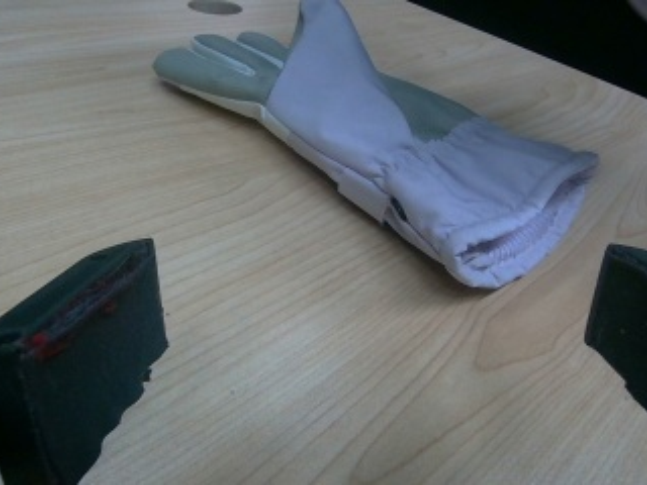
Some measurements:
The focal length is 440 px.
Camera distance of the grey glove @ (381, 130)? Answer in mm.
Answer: 201 mm
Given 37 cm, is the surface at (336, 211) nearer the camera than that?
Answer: yes
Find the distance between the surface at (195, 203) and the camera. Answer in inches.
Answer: 7.7 in
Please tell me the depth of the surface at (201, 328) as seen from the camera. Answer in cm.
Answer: 14.7 cm
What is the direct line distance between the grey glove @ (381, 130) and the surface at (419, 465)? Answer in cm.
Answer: 13.9 cm
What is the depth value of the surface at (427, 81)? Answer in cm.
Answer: 34.3 cm
